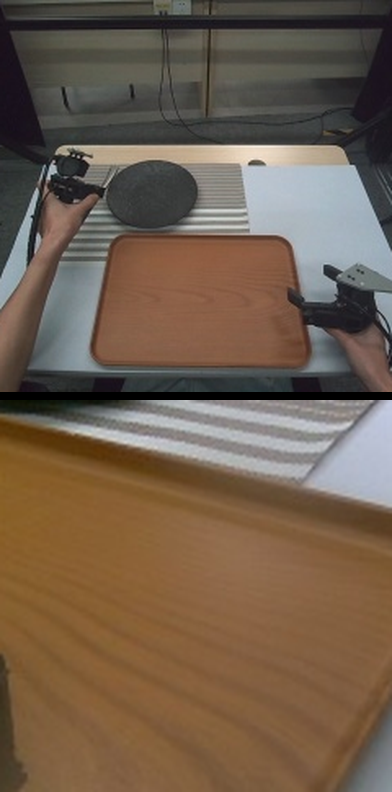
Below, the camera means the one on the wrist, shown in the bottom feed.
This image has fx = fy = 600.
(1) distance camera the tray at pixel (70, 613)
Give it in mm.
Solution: It's 210 millimeters away.
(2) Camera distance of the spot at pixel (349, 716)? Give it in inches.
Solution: Around 6.3 inches.
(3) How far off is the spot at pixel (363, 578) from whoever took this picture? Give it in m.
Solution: Depth: 0.203 meters.
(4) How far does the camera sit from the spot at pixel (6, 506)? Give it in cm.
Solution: 27.2 centimeters, roughly.
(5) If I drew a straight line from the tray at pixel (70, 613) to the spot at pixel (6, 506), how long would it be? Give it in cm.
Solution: The distance is about 8.7 centimeters.
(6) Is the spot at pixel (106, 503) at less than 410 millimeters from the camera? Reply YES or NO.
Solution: YES
